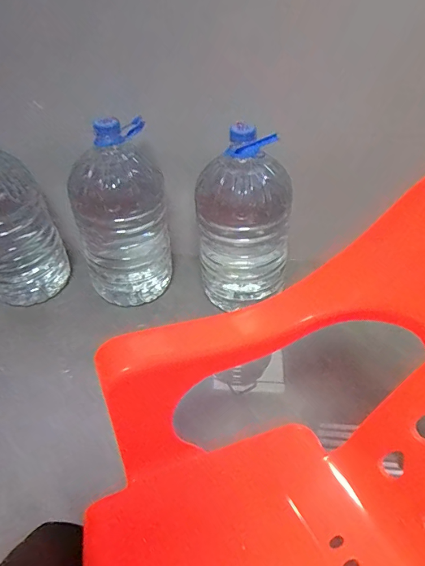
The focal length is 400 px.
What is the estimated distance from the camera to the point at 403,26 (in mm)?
856

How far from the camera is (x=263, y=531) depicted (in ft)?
1.60

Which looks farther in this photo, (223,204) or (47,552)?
(223,204)

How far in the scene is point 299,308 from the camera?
17.33 inches

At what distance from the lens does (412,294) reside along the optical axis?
0.40 metres

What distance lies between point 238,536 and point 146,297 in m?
0.73

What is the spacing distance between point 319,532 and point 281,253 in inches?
25.10

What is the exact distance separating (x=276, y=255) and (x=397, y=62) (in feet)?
1.67

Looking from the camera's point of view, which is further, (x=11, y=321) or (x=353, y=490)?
(x=11, y=321)

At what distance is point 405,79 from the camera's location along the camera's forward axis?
92.6 cm

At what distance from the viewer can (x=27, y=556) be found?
50.4 cm

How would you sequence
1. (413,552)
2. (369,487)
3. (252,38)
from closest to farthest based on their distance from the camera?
(413,552) < (369,487) < (252,38)

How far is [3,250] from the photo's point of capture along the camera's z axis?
105.3cm

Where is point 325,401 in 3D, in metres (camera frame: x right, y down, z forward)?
(0.280, 0.292, 0.989)

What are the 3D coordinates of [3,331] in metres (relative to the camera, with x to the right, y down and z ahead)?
(-0.601, 0.140, 1.150)

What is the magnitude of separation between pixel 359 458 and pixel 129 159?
0.79 metres

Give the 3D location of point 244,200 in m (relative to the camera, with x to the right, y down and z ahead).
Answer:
(0.071, -0.185, 0.897)

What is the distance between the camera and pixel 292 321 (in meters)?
0.44

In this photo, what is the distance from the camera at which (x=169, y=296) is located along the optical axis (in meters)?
1.16

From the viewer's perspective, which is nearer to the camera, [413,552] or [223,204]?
[413,552]

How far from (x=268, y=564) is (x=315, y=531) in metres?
0.07

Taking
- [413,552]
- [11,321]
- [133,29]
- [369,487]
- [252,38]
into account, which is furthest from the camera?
[11,321]

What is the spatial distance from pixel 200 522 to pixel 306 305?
29.5cm
